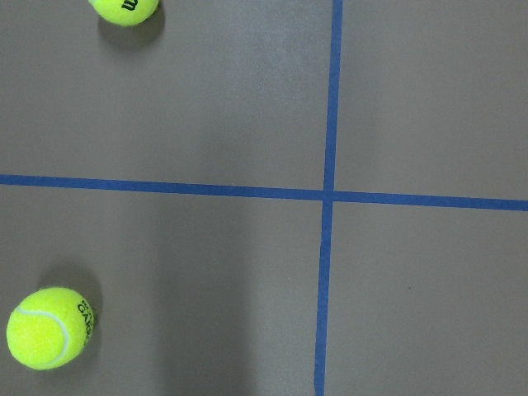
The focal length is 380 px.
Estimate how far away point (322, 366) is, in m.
0.369
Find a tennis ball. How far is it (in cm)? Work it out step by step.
Position in the image: (50, 326)
Edges: (32, 293), (67, 362)
Size in the image = sqrt((67 - 32)**2 + (362 - 293)**2) = 77 px
True size ~ 6.7 cm
Distance from the camera = focal length * true size / size in the image = 380 * 6.7 / 77 = 33.1 cm
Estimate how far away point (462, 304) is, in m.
0.368
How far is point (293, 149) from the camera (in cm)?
37.9
